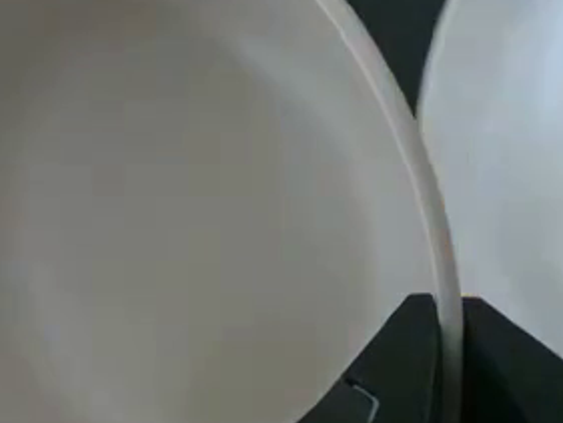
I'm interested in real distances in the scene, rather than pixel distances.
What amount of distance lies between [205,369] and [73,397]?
40 mm

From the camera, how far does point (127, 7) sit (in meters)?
0.157

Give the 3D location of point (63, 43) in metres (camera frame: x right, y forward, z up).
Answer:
(-0.052, 0.168, 0.041)

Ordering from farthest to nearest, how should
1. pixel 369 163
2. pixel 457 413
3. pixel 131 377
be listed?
pixel 131 377, pixel 369 163, pixel 457 413

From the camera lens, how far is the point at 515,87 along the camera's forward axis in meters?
0.226

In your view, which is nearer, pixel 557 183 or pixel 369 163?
pixel 369 163

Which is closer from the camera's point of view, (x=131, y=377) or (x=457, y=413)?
(x=457, y=413)

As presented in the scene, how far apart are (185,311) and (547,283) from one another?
0.130 meters

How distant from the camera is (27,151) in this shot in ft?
0.597

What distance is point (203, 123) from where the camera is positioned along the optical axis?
161mm

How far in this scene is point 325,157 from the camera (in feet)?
0.482

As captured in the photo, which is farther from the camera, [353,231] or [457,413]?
[353,231]

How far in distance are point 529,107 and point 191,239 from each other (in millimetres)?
133

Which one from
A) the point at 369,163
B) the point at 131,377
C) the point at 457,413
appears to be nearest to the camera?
the point at 457,413

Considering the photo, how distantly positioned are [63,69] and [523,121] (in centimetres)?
15.1

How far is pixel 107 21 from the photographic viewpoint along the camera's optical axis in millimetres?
161

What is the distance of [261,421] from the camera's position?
16.5 centimetres

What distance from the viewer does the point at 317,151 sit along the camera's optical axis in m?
0.148

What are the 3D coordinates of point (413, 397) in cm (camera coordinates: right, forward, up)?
(1.4, 6.8, -2.0)

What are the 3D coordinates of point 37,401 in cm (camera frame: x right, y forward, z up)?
(-6.4, 18.5, -5.1)

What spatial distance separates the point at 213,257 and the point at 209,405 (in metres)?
0.039

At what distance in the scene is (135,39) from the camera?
162mm

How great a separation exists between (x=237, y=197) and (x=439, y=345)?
86 mm
